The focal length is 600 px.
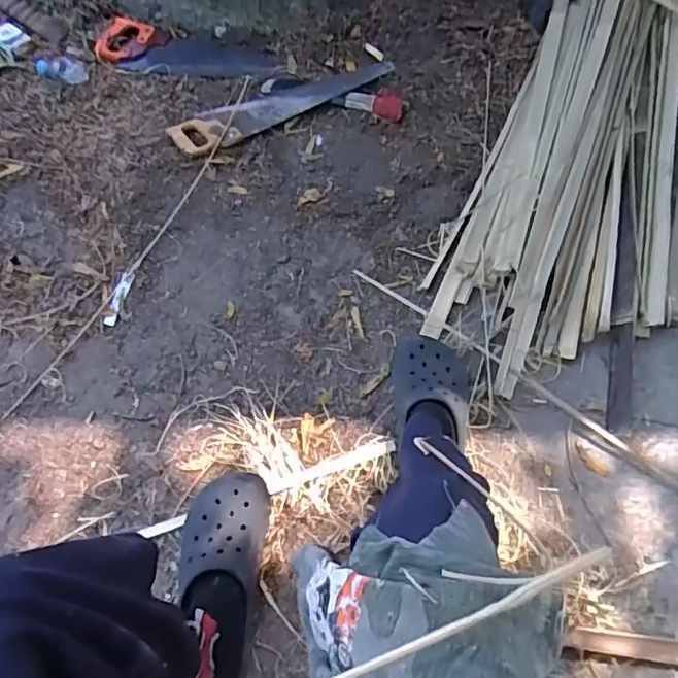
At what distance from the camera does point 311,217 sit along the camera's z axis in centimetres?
123.4

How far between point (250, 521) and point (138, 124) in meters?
0.97

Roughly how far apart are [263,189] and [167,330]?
383mm

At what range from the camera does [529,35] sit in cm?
137.8

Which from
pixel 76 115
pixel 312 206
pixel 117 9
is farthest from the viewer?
pixel 117 9

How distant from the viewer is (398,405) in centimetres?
96.3

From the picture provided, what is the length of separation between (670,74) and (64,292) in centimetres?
134.6

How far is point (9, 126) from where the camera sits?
1.34m

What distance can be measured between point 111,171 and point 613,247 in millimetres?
1034

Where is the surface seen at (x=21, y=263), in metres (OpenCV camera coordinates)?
(-0.631, -0.150, 1.192)

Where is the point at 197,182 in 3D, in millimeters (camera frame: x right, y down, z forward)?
(-303, -334, 1283)

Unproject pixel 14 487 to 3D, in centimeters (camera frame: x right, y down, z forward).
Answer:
(-51.6, 23.7, 95.6)

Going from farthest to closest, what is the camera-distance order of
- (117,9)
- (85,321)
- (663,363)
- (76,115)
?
(117,9)
(76,115)
(85,321)
(663,363)

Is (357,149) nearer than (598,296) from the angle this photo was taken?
No

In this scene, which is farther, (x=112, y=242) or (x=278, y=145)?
(x=278, y=145)

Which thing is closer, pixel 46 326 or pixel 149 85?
pixel 46 326

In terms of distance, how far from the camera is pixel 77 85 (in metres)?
1.42

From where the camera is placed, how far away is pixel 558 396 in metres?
1.00

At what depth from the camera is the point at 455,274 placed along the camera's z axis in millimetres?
1118

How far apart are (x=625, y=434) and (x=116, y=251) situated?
986 millimetres

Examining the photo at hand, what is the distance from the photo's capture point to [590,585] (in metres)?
0.80

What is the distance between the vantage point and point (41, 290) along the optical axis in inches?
45.81

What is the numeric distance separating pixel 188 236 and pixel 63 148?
0.39 metres
